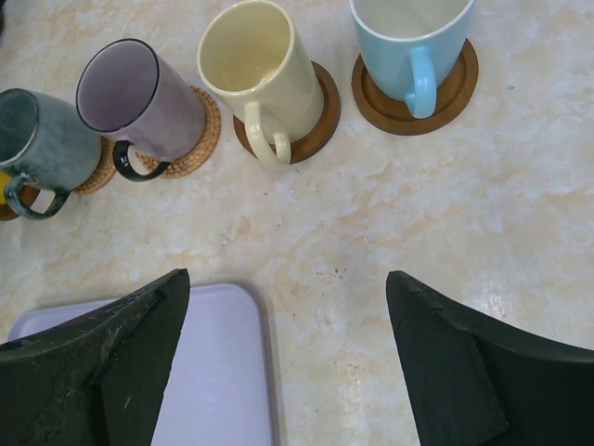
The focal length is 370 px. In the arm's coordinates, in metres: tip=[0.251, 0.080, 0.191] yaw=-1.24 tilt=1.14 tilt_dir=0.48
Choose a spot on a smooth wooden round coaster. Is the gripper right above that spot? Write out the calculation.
Smooth wooden round coaster: pixel (388, 113)
Spot straight below the gripper: (353, 296)
Gap right in the image ≈ 0.039 m
Gap up in the image ≈ 0.160 m
Image right, in the arm's axes = (cos(yaw), sin(yaw)) = (cos(-1.24), sin(-1.24)) = (0.325, -0.946)
Image up, in the arm's axes = (-sin(yaw), cos(yaw)) = (0.946, 0.325)
Move = gap right · image right + gap up · image up = 0.039 · (0.325, -0.946) + 0.160 · (0.946, 0.325) = (0.164, 0.015) m
New position = tip + move = (0.251, 0.080) + (0.164, 0.015) = (0.415, 0.095) m
Distance to move = √(0.164² + 0.015²) = 0.165 m
Lined up (within 0.02 m)? 0.165 ≥ 0.02, so no
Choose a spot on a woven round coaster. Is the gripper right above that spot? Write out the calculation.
Woven round coaster: pixel (195, 158)
Spot straight below the gripper: (353, 296)
Gap right in the image ≈ -0.159 m
Gap up in the image ≈ 0.143 m
Image right, in the arm's axes = (cos(yaw), sin(yaw)) = (cos(-1.24), sin(-1.24)) = (0.325, -0.946)
Image up, in the arm's axes = (-sin(yaw), cos(yaw)) = (0.946, 0.325)
Move = gap right · image right + gap up · image up = -0.159 · (0.325, -0.946) + 0.143 · (0.946, 0.325) = (0.084, 0.197) m
New position = tip + move = (0.251, 0.080) + (0.084, 0.197) = (0.335, 0.277) m
Distance to move = √(0.084² + 0.197²) = 0.214 m
Lined up (within 0.02 m)? 0.214 ≥ 0.02, so no
